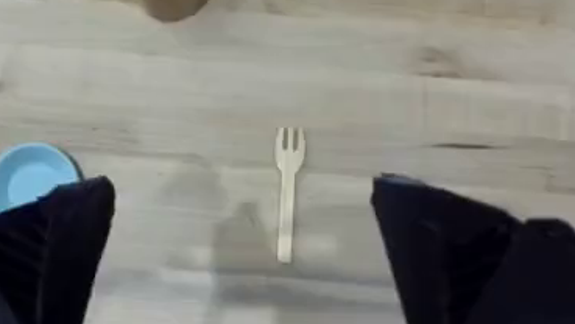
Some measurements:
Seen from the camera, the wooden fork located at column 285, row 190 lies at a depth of 0.480 m.
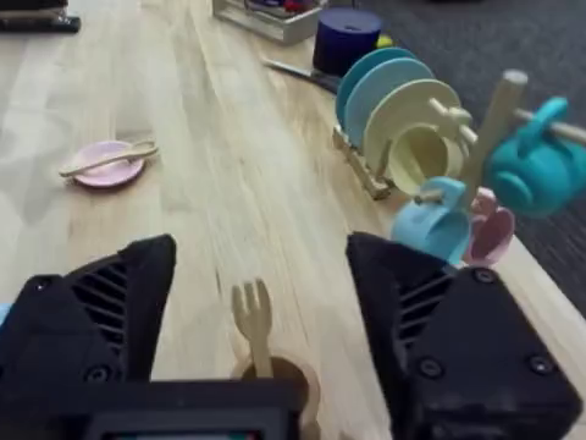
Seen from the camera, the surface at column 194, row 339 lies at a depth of 0.364 m.
